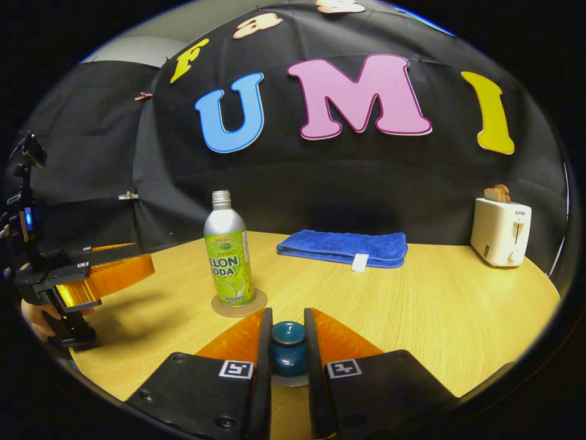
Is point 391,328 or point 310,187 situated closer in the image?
point 391,328

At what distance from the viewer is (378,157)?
1.637 ft

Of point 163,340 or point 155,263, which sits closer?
point 163,340

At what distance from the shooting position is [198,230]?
0.93 meters

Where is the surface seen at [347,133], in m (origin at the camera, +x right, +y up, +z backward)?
(0.161, 0.287, -0.511)

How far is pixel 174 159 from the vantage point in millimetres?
909

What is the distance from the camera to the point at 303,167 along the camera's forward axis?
622 millimetres

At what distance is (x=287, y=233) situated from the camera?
2.528 feet

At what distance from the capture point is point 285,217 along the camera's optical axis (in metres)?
0.74

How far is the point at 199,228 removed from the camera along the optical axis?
92.0 cm

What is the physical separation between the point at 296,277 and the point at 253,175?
0.48 metres

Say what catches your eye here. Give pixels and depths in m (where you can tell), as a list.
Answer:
- lid (288,348): 0.094 m
- counter (431,306): 0.232 m
- toaster (500,231)

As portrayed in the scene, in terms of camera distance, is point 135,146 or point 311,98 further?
point 135,146

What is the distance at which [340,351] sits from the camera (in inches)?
3.01

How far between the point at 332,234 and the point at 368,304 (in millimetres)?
389

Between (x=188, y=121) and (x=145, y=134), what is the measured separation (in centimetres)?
41.4

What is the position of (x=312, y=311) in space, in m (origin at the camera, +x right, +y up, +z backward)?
(0.015, -0.077, -0.131)

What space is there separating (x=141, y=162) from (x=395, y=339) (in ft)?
4.49
